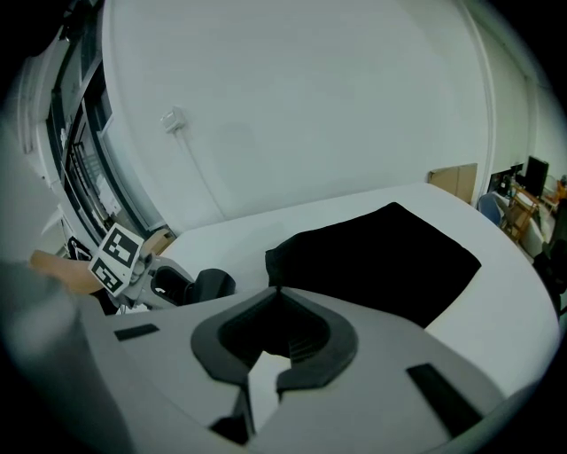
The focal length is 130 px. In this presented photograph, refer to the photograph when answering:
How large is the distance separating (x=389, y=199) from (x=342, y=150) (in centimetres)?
25.0

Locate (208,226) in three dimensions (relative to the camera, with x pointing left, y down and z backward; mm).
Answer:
(353, 13, -605)

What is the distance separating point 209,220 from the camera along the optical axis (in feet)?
2.118

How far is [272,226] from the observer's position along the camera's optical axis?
420 millimetres

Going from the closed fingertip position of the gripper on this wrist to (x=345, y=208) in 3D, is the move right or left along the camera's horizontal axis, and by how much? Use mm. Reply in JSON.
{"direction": "right", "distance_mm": 197}

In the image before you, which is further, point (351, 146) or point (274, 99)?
point (351, 146)

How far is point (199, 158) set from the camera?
48.0cm

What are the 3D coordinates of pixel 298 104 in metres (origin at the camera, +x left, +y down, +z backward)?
(-0.058, -0.411, -0.367)

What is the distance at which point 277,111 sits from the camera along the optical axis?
0.384 metres

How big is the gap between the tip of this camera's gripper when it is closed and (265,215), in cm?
40.3

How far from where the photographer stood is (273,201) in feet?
1.879

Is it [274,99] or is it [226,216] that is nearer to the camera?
[274,99]

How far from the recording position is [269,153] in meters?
0.468

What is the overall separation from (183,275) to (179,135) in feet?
1.847

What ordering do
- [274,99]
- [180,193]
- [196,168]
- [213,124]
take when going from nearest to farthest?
[274,99] → [213,124] → [196,168] → [180,193]

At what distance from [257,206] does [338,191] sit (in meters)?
0.360

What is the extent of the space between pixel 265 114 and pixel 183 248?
62.4cm

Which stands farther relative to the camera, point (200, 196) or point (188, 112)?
point (200, 196)

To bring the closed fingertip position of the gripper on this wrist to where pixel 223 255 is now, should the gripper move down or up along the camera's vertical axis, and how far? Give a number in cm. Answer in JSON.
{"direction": "down", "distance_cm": 4.2}

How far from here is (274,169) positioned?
1.642 feet

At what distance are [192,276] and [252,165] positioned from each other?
440 millimetres

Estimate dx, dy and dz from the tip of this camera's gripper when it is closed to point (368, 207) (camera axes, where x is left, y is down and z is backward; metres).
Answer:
(-0.256, -0.101, -0.233)

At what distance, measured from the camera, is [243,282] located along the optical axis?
0.270 metres

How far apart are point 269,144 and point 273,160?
0.064 m

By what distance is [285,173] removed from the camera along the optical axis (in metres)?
0.506

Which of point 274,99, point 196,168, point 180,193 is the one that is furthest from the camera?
point 180,193

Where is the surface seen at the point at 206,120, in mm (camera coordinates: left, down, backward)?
(285, -397, -397)
